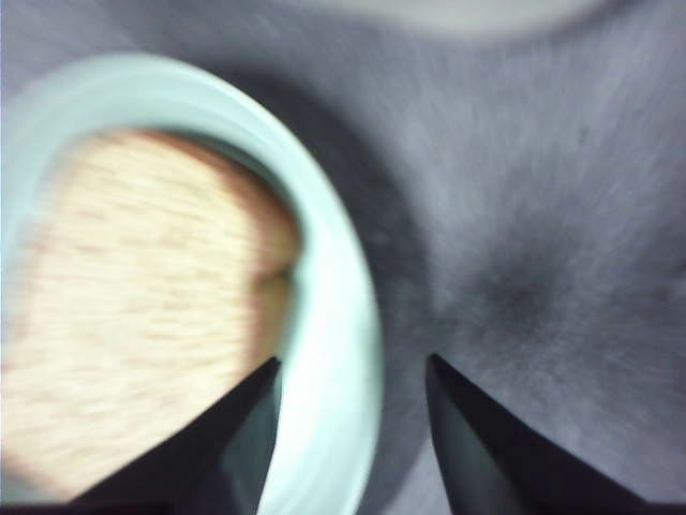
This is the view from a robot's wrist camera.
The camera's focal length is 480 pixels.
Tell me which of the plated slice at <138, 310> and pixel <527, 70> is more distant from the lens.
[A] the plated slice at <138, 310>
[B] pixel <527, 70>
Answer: [A]
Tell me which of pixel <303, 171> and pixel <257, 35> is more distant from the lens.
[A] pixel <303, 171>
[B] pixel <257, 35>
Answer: [B]
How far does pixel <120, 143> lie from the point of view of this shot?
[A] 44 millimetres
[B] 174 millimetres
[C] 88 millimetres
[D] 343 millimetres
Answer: [B]
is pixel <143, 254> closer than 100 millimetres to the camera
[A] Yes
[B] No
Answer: [B]
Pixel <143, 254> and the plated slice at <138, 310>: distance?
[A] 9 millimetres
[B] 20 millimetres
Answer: [B]
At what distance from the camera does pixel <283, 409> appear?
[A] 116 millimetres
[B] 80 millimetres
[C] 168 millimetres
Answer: [C]
